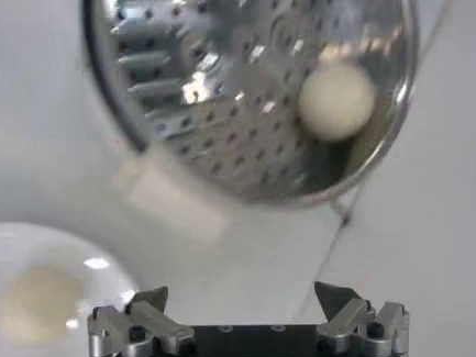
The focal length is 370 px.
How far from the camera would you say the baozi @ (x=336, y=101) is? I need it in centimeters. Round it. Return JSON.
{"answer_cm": 36}

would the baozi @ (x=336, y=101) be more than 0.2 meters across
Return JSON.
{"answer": false}

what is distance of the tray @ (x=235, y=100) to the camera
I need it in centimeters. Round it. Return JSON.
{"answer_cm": 34}

